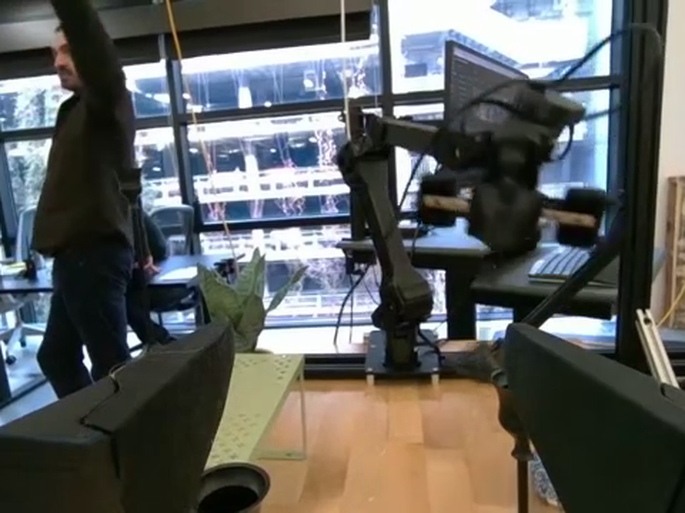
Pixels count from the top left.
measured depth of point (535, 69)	3.20 metres
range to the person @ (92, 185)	1.48 metres
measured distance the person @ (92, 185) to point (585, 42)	3.21 metres
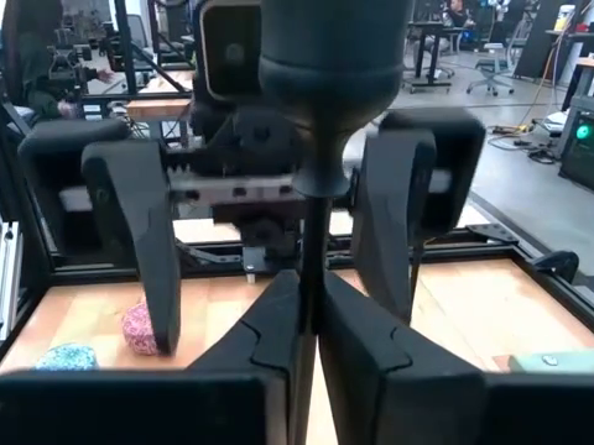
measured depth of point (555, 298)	0.57 metres
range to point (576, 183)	3.10 metres
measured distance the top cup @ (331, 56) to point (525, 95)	5.74 metres
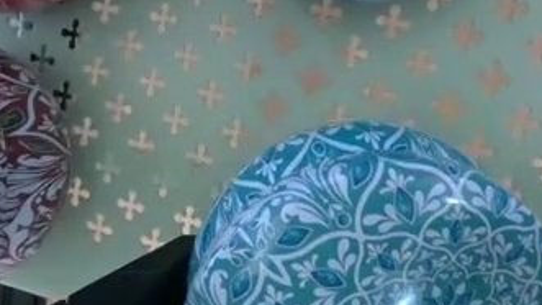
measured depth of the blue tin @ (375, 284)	0.08 metres
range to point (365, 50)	0.12 metres
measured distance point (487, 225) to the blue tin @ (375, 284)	0.02 metres
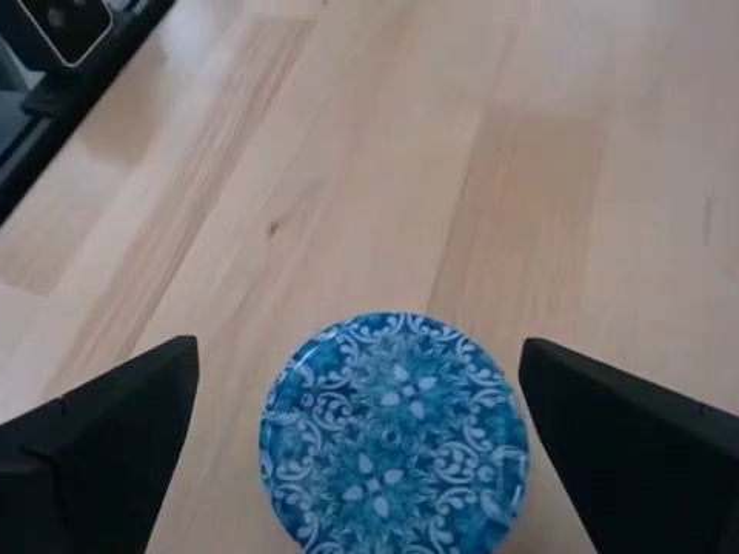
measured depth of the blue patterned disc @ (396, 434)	0.12 metres
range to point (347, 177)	0.20 metres
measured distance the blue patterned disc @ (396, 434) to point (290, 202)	0.11 metres
